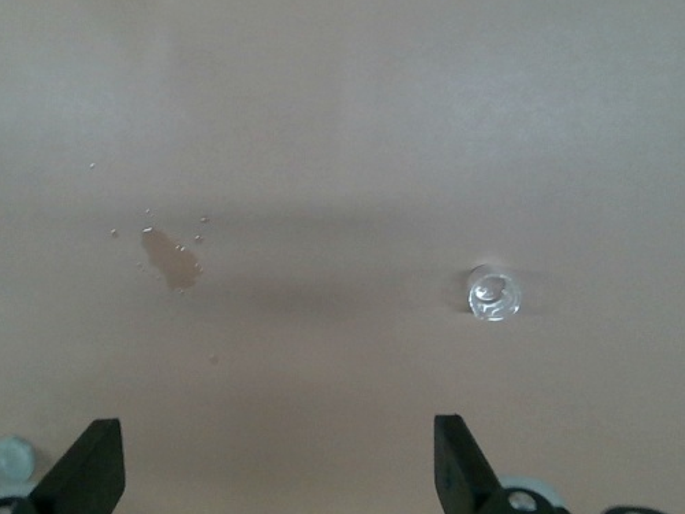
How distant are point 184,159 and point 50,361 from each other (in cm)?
34.4

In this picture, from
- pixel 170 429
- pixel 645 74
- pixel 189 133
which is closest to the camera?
pixel 645 74

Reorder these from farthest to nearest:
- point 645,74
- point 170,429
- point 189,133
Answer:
point 170,429
point 189,133
point 645,74

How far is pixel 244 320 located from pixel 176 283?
3.89 inches

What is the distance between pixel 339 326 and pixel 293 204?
155 mm

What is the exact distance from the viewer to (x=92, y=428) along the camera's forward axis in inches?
6.32

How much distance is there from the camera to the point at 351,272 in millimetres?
626

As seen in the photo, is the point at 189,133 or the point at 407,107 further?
the point at 189,133

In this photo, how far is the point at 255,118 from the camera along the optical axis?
1.984 ft

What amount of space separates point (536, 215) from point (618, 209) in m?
0.08

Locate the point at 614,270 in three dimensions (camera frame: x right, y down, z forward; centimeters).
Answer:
(29.3, 1.4, 58.6)

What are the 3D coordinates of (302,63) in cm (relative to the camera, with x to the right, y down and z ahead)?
(-4.6, -21.8, 58.5)

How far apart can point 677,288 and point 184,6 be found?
2.062 feet

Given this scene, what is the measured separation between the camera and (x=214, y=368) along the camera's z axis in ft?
2.21

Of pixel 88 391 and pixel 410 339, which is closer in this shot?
pixel 410 339

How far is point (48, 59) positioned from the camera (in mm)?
624

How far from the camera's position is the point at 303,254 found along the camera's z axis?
0.63 m

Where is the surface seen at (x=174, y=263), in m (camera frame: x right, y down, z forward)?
(-0.210, 0.008, 0.655)

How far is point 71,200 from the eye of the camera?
0.66 metres

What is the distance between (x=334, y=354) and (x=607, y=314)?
30.9 centimetres

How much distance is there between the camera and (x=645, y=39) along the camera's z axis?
0.54 m

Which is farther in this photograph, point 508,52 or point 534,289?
point 534,289

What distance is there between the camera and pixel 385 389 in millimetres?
649
